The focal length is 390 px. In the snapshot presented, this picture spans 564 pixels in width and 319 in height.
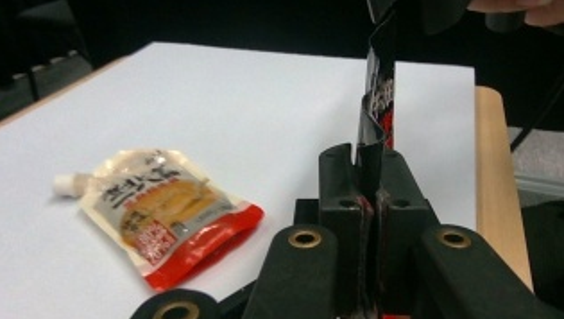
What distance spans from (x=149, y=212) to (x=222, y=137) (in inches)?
5.24

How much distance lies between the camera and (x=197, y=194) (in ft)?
1.012

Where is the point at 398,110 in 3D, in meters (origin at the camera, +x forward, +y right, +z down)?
(0.425, 0.130, -0.055)

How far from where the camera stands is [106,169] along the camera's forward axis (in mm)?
355

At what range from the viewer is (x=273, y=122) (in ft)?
1.392

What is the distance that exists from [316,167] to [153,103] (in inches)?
9.48

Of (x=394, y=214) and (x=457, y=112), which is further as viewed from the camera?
(x=457, y=112)

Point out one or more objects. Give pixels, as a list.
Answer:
- sachet (378, 120)

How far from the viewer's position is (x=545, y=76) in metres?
1.062

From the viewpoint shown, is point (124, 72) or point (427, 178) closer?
point (427, 178)

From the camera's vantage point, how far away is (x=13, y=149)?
0.420 m

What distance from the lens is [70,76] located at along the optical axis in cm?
226.9

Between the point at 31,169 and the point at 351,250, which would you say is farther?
the point at 31,169

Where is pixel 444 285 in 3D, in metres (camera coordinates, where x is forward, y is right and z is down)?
(0.060, 0.026, 0.021)

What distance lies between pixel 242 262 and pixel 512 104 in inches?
46.95

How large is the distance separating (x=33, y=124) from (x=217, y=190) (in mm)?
270

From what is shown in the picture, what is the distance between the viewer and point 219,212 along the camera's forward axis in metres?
0.288

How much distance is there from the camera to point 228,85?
513 millimetres
